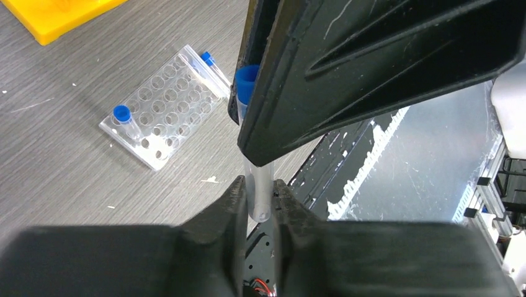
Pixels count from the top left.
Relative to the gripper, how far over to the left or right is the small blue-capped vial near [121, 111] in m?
left: 0.120 m
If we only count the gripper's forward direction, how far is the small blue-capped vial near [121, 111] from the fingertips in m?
approximately 0.092 m
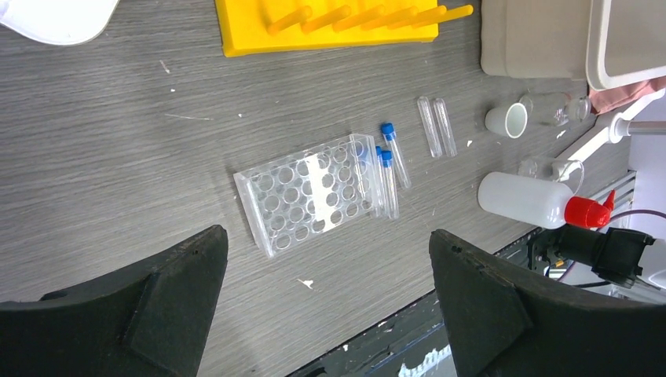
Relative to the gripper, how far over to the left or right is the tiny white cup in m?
right: 0.225 m
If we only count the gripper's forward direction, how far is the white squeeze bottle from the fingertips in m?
approximately 0.172 m
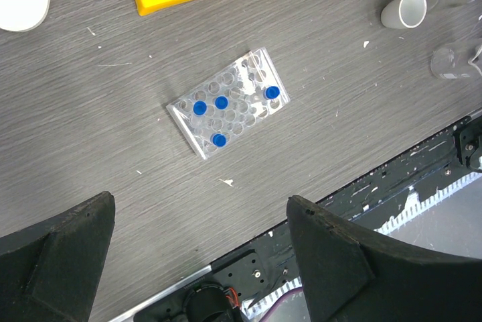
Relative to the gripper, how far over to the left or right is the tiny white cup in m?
right: 0.271 m
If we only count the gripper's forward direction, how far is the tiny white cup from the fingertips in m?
approximately 0.318 m
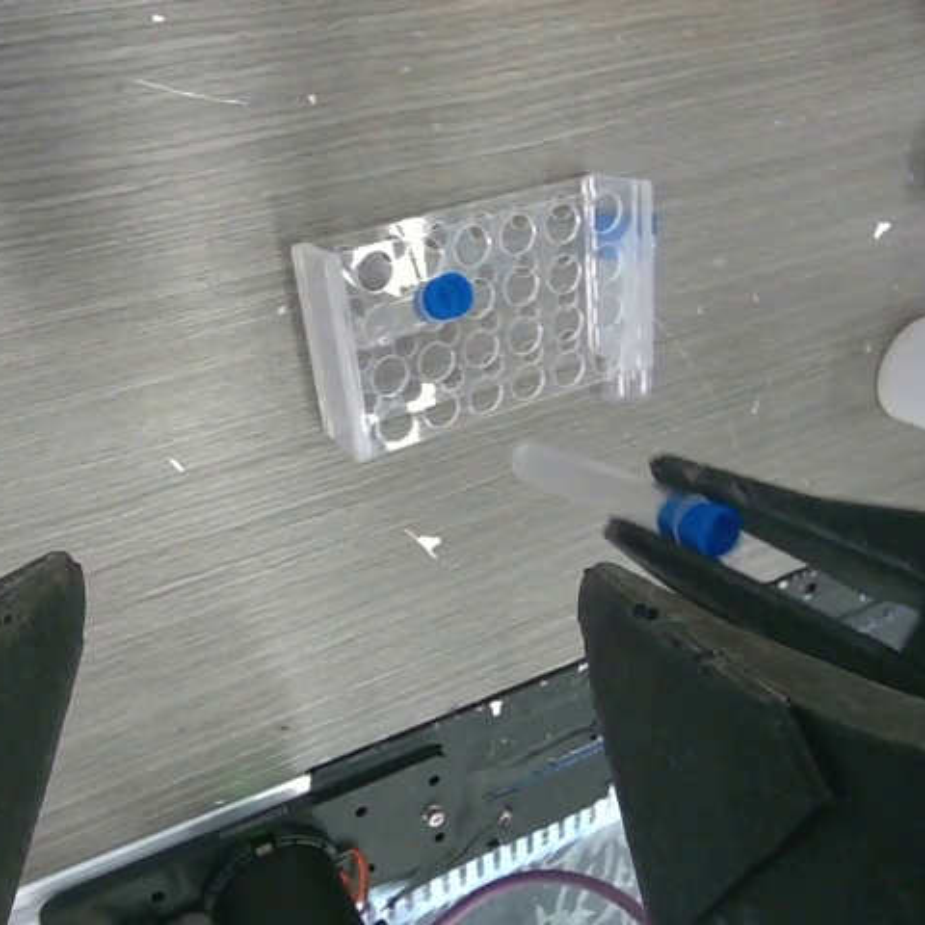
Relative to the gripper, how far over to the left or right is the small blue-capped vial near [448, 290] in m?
right: 0.043 m
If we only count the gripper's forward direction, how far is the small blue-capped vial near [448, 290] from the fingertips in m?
approximately 0.174 m
